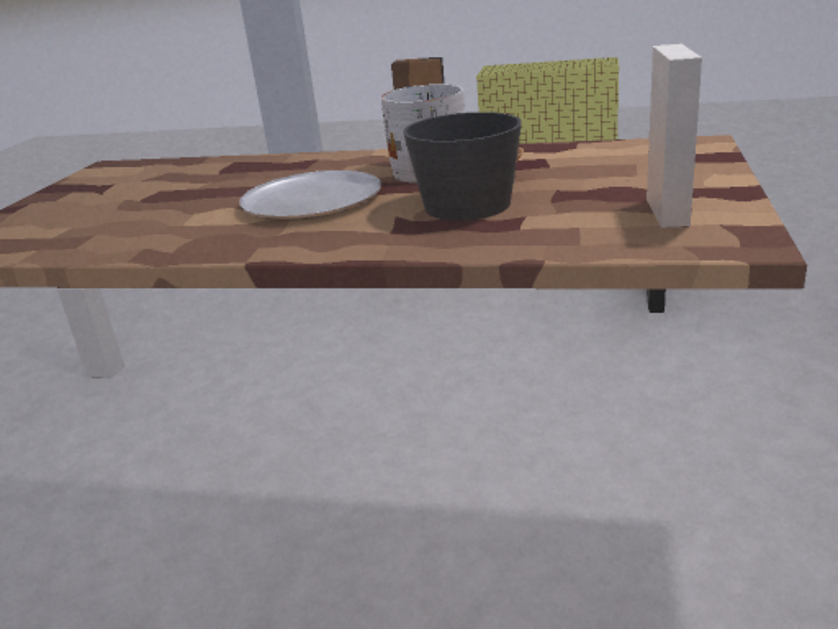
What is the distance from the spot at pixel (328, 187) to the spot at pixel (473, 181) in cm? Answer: 29.5cm.
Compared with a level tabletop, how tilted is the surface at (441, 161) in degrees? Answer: 80°.
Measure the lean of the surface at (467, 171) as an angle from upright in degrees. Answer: 10°.
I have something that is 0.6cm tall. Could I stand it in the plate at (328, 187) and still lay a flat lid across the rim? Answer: Yes.
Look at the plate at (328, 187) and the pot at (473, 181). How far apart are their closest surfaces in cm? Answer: 7.3cm.
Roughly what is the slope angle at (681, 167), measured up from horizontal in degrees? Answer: 90°.
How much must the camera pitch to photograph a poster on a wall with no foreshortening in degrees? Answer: 27°.
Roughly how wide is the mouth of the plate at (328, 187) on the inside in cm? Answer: 20.3cm.
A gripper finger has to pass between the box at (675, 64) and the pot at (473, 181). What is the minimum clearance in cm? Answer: 15.6cm.
